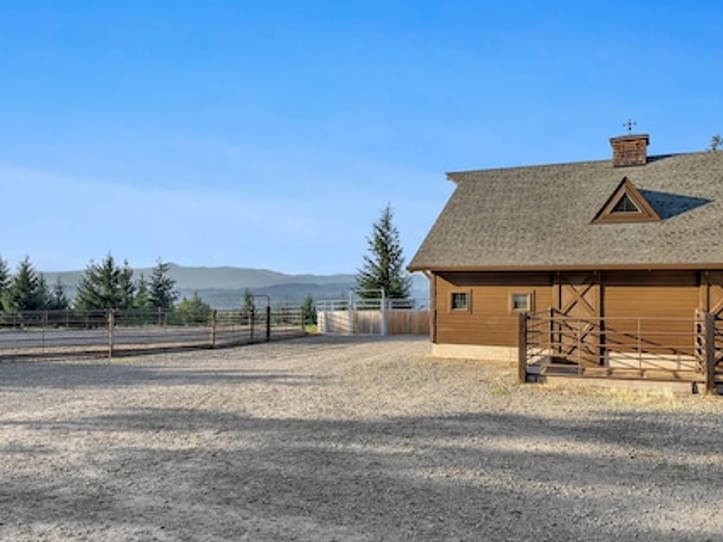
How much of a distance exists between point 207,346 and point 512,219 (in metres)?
11.8

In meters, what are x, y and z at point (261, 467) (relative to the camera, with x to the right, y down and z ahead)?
(-1.14, 2.28, 6.68)

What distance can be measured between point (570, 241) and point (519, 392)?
20.1 feet

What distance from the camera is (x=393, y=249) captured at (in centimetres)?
3780

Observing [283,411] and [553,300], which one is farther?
[553,300]

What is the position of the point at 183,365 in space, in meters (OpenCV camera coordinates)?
(-5.04, 2.72, 16.75)

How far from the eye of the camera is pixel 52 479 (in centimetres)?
635

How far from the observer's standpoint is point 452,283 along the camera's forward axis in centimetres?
1743

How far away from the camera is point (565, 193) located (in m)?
18.5

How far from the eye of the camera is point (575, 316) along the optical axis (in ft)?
50.7

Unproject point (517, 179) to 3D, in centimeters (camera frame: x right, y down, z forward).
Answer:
(549, -317, 2008)

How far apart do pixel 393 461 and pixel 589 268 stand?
994 cm

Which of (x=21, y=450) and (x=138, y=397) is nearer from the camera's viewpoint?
(x=21, y=450)

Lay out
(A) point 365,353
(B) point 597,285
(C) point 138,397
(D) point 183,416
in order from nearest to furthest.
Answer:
(D) point 183,416 < (C) point 138,397 < (B) point 597,285 < (A) point 365,353

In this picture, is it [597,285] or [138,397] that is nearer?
[138,397]

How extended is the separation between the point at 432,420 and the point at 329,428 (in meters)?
1.69

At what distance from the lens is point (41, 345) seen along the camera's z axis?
834 inches

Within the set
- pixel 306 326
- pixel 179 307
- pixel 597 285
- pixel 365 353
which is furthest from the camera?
pixel 179 307

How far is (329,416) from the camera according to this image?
951 cm

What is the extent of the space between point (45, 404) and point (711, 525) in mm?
10628

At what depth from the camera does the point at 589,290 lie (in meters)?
15.3

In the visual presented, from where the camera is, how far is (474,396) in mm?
11315

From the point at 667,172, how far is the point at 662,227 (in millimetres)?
3405
